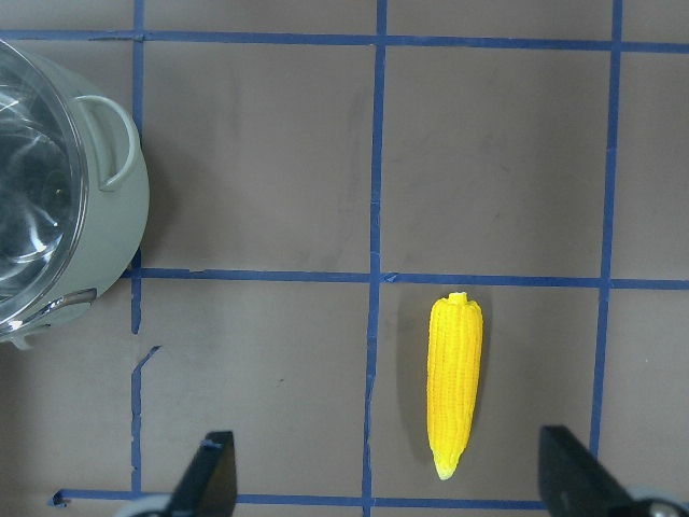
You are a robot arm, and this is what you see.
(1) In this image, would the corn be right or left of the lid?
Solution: right
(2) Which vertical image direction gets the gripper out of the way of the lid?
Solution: down
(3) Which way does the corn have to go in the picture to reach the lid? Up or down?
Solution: up
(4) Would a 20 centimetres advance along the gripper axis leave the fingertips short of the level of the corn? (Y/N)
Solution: Y.
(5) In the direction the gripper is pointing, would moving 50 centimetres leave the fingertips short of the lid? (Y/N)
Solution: N.
